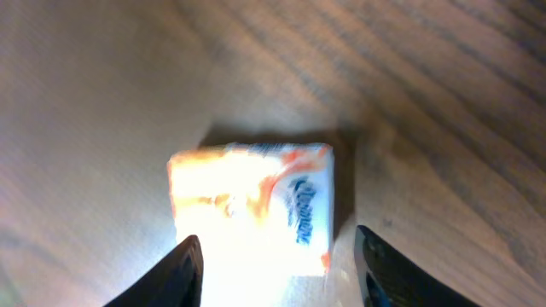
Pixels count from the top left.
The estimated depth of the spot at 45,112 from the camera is 17.9cm.
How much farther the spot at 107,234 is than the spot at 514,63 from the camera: 7.2cm.
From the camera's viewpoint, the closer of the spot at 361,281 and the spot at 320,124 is the spot at 361,281.
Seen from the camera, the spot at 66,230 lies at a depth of 19.0cm.
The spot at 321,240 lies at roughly 11.6cm from the camera.
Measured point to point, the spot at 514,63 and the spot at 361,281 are 10.4cm apart.
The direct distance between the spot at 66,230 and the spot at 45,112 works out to 8.1cm.
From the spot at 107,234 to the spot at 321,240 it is 14.5cm.
